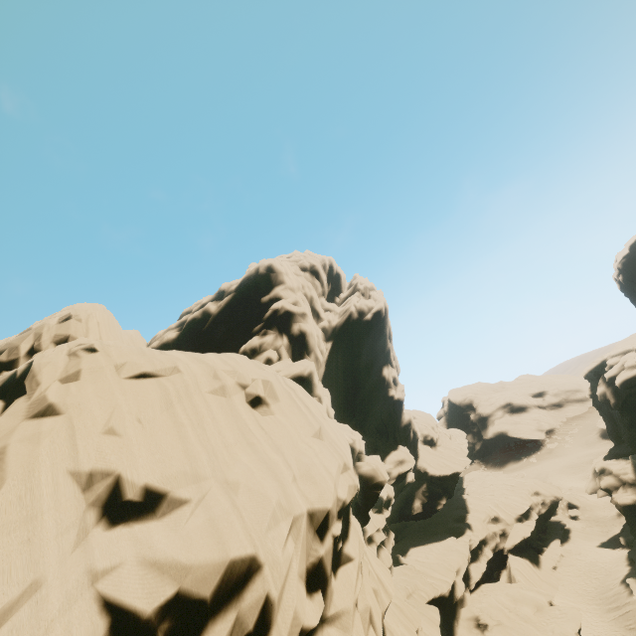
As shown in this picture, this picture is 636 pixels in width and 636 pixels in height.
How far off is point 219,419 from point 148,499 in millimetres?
3398

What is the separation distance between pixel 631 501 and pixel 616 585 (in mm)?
8104

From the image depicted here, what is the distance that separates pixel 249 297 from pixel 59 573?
26.3m

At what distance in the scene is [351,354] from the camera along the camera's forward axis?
37.8 meters

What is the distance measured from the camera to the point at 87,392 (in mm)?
9531

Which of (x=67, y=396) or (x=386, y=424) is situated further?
(x=386, y=424)

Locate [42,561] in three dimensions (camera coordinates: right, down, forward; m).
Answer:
(-5.29, 4.68, 6.10)

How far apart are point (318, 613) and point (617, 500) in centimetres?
4034

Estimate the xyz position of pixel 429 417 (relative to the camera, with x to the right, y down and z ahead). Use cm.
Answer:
(1902, 1699, 5409)

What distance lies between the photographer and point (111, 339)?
21109 millimetres

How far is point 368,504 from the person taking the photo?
20594mm

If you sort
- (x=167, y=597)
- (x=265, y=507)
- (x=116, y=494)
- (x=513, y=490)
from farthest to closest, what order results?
(x=513, y=490)
(x=265, y=507)
(x=116, y=494)
(x=167, y=597)

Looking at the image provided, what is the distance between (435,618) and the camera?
835 inches

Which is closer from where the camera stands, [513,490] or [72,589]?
[72,589]

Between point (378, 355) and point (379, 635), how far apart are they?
109 ft

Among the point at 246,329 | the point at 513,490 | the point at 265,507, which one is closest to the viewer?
the point at 265,507

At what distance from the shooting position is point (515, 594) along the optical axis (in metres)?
28.8

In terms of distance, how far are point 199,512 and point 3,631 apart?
370 centimetres

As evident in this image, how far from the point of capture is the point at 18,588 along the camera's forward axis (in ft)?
18.4

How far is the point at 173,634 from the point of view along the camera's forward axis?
657 cm

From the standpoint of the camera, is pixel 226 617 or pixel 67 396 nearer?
pixel 226 617

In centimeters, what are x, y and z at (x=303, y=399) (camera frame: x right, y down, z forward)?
(-67, 380, 1474)

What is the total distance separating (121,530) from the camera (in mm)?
7480
